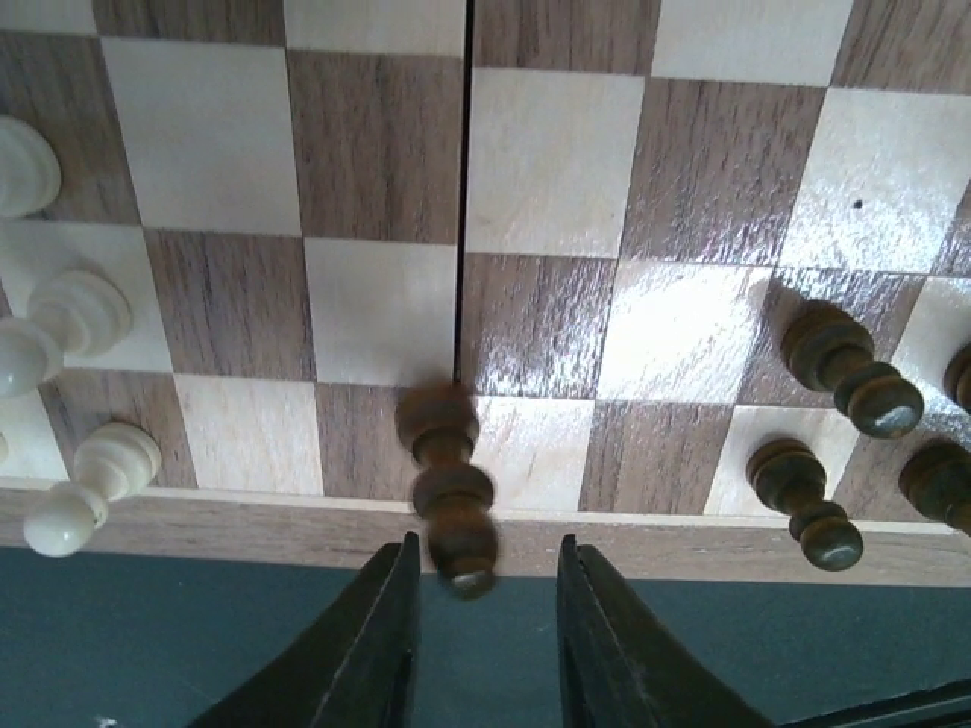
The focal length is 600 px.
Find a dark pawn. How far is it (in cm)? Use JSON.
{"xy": [786, 476], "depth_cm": 12.4}
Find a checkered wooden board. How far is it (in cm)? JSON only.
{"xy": [686, 167], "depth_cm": 10.2}
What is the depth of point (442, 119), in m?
0.098
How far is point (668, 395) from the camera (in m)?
0.124
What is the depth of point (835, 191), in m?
0.104
